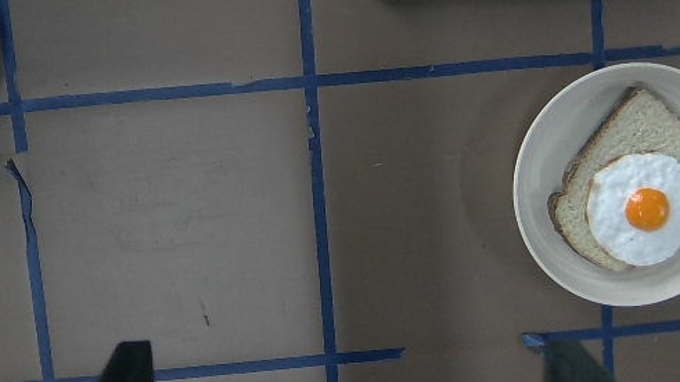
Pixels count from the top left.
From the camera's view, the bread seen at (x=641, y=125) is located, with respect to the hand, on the right.
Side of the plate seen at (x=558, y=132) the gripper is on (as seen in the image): left
